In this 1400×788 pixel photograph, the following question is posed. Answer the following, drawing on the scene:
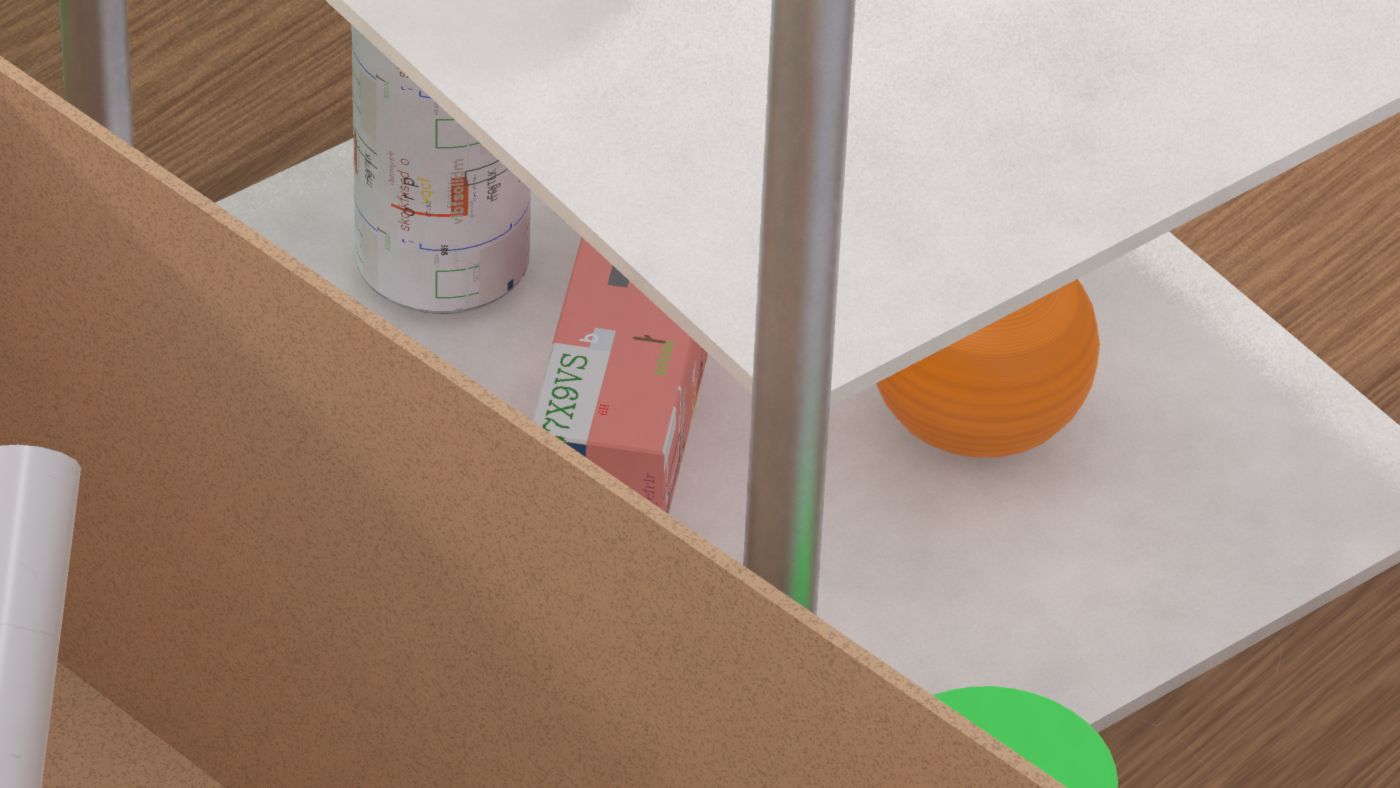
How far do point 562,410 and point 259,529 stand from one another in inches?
6.49

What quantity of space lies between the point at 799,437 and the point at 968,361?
23.2 centimetres

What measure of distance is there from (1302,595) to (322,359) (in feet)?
1.157

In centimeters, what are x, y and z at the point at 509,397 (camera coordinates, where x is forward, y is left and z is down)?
(174.6, 5.7, 0.1)

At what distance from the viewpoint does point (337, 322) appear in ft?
4.806

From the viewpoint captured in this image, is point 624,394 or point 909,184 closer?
point 909,184

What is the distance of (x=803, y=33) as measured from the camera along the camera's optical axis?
1373mm

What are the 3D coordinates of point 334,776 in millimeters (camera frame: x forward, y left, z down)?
(1586, 99, 103)

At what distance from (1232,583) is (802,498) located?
0.255 metres

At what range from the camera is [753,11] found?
62.35 inches

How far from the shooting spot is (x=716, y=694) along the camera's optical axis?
56.25 inches

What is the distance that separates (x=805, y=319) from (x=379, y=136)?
12.50 inches

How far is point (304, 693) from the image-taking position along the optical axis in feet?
5.165

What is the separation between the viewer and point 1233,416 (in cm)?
174.9

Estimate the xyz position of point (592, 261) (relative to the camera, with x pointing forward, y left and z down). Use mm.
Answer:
(1735, 32, -39)

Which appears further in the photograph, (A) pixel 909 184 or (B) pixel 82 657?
(B) pixel 82 657

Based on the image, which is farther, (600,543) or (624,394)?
(624,394)

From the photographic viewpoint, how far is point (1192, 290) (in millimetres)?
1789

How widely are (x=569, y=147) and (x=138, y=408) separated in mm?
135

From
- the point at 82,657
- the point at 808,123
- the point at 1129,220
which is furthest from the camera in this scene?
the point at 82,657

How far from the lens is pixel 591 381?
5.571 feet

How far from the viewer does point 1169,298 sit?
1.786 metres

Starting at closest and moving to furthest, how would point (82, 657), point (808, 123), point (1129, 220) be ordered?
point (808, 123)
point (1129, 220)
point (82, 657)
